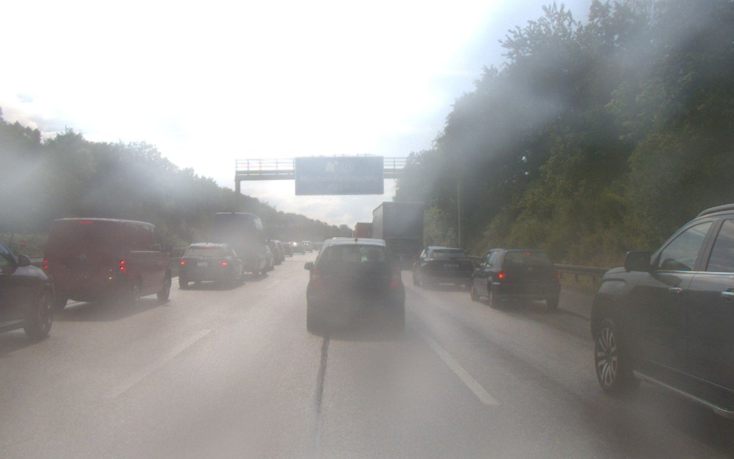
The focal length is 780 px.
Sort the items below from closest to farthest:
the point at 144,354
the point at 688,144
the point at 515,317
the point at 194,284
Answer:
the point at 144,354 → the point at 515,317 → the point at 194,284 → the point at 688,144

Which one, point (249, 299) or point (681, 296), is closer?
point (681, 296)

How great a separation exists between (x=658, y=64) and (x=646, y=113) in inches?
354

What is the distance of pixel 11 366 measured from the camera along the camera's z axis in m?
9.31

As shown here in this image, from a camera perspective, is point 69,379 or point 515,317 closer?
point 69,379

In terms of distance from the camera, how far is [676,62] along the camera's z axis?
28.3 metres

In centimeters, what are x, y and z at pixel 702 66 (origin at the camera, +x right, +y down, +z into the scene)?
(1329, -613, 3120)

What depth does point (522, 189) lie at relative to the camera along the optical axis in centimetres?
6793

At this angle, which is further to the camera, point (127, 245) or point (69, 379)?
point (127, 245)

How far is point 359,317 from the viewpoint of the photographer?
526 inches

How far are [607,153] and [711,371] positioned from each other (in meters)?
37.4

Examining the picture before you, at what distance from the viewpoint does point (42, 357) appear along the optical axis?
10341 millimetres

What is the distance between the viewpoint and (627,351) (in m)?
7.76

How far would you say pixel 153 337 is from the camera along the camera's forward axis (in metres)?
12.5

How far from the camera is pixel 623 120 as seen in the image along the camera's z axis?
132 feet

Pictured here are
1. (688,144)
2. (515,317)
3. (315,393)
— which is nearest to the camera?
(315,393)

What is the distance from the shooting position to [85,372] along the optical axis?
9.02 metres

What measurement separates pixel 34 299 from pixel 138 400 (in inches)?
198

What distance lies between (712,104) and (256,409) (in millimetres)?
23488

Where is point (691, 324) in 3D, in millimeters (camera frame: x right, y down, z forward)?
(2670, 745, 6447)

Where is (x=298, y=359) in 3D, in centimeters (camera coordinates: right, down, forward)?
(-91, 164, 1033)

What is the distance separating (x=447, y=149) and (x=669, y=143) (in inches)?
2016

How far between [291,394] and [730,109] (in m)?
23.5
